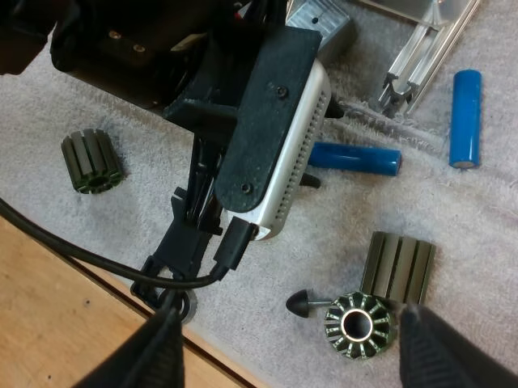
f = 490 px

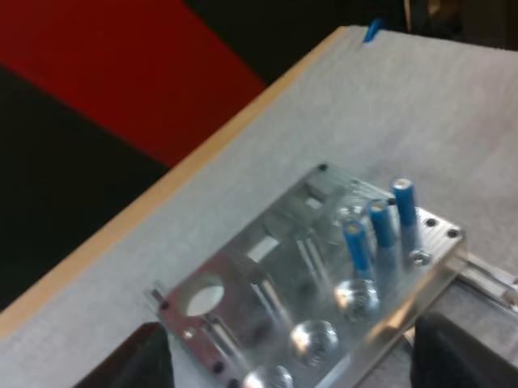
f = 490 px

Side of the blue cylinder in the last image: right.
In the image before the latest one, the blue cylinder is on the right.
